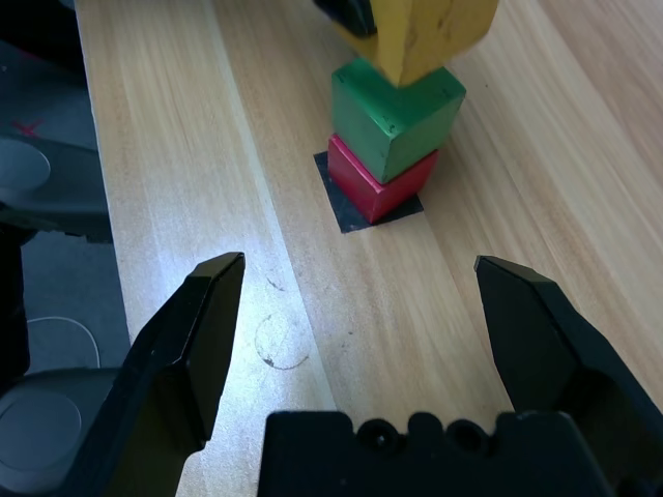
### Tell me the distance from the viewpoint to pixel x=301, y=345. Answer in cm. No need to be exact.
Close to 20 cm.

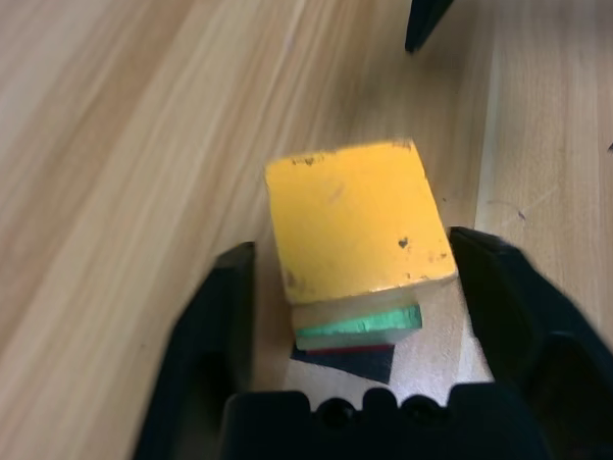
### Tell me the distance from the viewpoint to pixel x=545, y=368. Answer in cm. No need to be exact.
Close to 8 cm.

